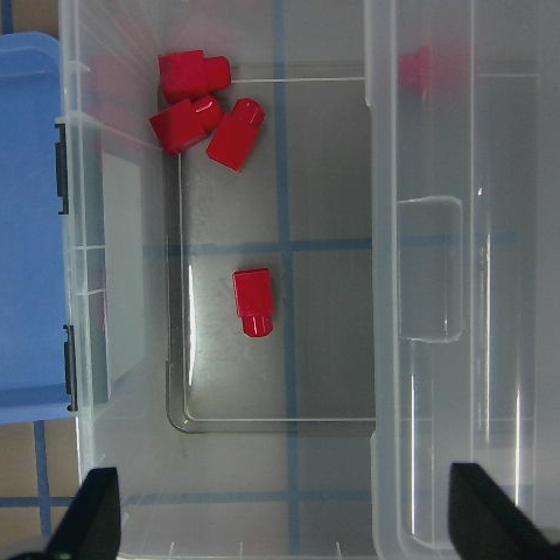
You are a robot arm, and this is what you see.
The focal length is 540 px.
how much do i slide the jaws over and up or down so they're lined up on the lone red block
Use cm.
left: 0.1 / up: 0.9
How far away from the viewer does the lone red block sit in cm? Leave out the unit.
45.3
